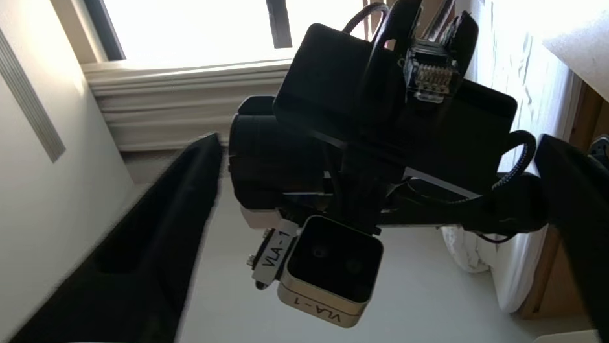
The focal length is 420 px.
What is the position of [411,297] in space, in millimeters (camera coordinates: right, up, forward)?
(507, -594, 1964)

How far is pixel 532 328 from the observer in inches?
68.51

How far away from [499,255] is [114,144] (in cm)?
238.3

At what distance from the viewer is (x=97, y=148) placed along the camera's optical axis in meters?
2.652

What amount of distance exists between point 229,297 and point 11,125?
4.195 ft

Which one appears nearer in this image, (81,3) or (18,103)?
(18,103)

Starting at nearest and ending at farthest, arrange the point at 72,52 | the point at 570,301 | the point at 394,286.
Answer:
the point at 570,301 → the point at 394,286 → the point at 72,52

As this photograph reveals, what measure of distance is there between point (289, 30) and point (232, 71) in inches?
17.07

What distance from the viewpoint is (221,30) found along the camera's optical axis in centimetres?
263.0

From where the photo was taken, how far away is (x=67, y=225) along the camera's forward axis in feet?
7.730

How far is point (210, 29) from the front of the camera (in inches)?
103.60

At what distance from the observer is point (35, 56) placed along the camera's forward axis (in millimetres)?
2218

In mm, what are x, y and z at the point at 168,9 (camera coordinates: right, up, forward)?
(-812, 975, 2586)

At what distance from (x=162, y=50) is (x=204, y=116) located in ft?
1.624

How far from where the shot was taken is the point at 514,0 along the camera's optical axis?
78.0 centimetres

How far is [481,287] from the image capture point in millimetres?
1955

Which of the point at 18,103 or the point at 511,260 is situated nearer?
the point at 511,260

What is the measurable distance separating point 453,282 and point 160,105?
2000mm

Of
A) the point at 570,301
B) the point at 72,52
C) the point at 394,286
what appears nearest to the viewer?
the point at 570,301

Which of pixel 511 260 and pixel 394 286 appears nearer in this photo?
pixel 511 260

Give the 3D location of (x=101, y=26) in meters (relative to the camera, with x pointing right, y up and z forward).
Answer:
(-1.224, 0.877, 2.642)

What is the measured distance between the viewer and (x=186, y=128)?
2.787 metres

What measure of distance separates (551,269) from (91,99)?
2.605 metres
